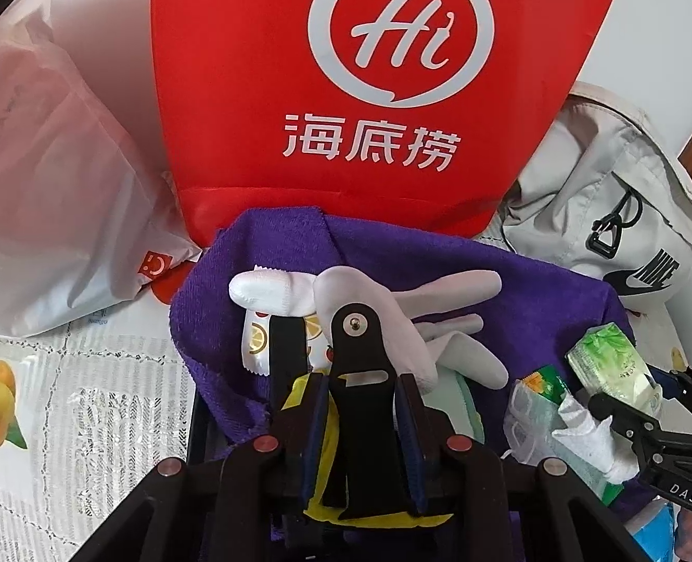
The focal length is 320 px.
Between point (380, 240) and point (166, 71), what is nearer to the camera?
point (166, 71)

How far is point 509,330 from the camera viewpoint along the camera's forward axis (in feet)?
0.696

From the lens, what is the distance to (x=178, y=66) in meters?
0.106

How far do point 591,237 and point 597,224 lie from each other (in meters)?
0.013

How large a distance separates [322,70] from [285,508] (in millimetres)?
160

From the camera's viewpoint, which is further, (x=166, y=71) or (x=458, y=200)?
(x=458, y=200)

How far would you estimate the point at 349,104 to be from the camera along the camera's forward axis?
0.138 meters

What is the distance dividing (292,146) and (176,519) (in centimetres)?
16.3

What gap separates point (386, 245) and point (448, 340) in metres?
0.074

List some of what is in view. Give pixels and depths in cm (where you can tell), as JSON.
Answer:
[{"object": "white plastic bag", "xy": [39, 175]}, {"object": "purple towel", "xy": [523, 274], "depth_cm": 21.8}, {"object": "white glove", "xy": [419, 295], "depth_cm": 15.6}, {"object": "red paper bag", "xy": [367, 71], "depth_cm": 12.3}, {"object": "green tissue pack", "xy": [611, 362], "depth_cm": 15.6}]

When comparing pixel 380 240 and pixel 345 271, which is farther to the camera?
pixel 380 240

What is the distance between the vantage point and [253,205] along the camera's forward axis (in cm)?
18.6

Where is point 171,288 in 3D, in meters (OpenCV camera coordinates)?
(-0.113, 0.004, 0.186)

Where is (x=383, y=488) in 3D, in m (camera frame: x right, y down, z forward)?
(0.013, 0.077, 0.100)

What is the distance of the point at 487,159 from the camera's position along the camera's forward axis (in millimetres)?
173

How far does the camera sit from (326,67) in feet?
0.395

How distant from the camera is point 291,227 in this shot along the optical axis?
18.4cm

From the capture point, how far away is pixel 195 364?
124mm
